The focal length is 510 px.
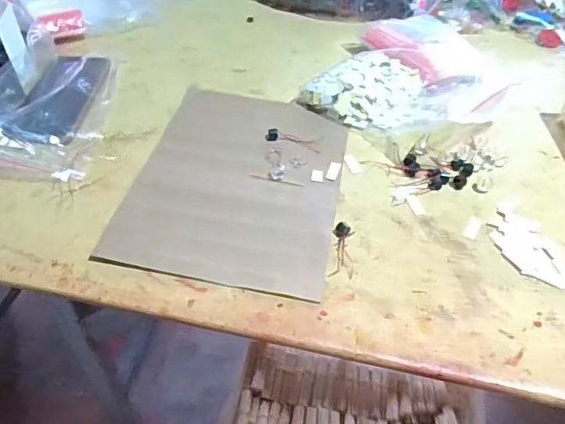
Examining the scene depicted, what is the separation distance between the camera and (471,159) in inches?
22.26

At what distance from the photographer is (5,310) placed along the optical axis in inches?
42.29

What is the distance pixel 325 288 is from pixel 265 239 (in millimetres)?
76

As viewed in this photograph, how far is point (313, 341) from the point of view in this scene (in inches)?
16.06

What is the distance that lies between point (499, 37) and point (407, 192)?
0.378 meters

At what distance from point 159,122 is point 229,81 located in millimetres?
121

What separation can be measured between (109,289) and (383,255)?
24.6 centimetres

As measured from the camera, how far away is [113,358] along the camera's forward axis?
948mm

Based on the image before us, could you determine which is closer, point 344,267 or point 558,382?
point 558,382

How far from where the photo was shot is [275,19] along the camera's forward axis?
2.566ft

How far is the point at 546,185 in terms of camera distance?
557 millimetres

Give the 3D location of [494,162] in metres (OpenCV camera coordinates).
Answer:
(0.234, -0.055, 0.566)

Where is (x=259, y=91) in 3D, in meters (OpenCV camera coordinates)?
(-0.029, -0.153, 0.652)

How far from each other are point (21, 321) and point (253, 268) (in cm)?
84.6

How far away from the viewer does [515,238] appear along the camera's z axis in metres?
0.498

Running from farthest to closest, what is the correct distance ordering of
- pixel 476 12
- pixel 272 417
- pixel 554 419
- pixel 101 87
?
pixel 554 419
pixel 272 417
pixel 476 12
pixel 101 87

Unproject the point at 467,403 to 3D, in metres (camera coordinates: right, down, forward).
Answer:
(0.349, 0.361, 0.966)

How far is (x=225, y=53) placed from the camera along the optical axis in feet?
2.309

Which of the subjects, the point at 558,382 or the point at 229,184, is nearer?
the point at 558,382

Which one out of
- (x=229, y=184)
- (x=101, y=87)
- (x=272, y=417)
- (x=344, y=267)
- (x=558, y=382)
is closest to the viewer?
(x=558, y=382)

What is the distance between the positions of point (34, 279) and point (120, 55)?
360mm

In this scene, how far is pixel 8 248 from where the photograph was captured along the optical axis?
0.463m

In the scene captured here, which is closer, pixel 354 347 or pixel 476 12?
pixel 354 347
